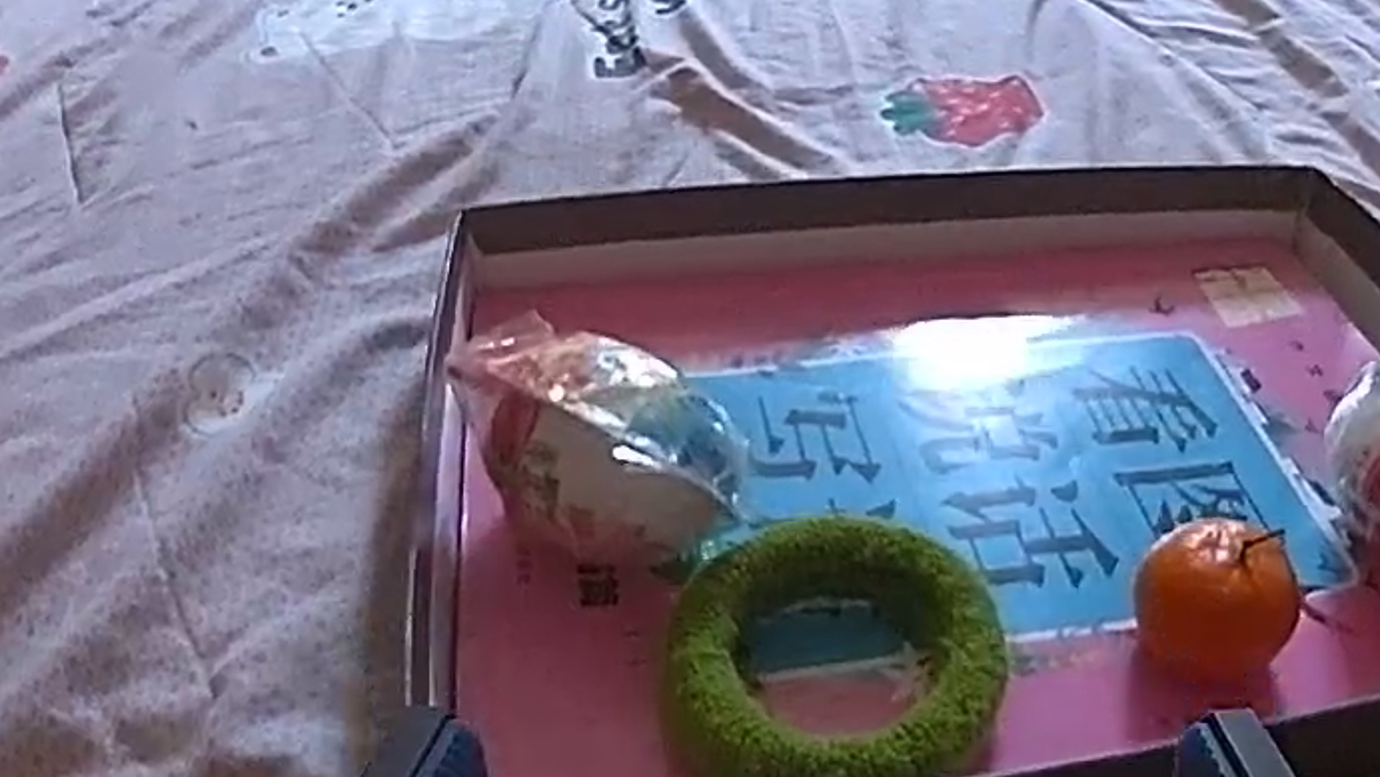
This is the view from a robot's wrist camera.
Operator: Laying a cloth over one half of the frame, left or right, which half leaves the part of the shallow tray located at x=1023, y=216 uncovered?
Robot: left
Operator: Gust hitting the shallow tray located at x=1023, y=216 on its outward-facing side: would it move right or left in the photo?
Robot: left
